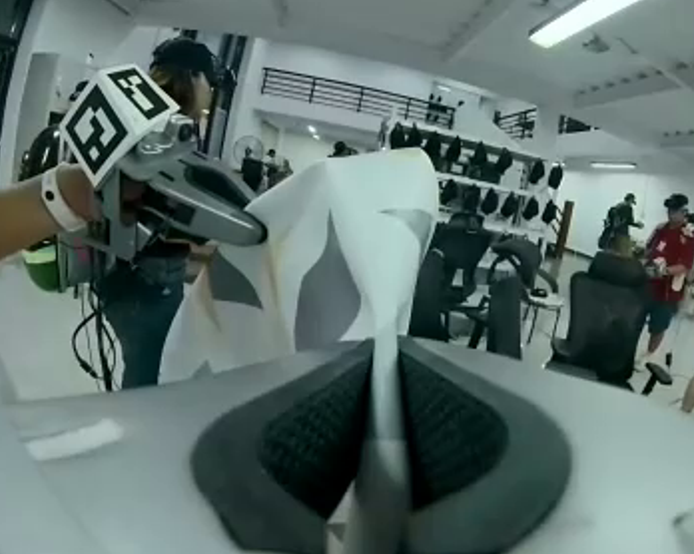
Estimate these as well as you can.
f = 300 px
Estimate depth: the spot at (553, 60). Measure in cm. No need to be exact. Its depth is about 214 cm.
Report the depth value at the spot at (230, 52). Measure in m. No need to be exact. The camera is 5.75 m from the spot at (230, 52).
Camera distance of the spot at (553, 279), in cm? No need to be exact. The camera is 291 cm from the spot at (553, 279).
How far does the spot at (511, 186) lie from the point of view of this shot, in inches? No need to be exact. 111 in, roughly.
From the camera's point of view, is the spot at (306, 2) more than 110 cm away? yes
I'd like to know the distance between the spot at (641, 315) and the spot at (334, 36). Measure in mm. roughly 3732 mm
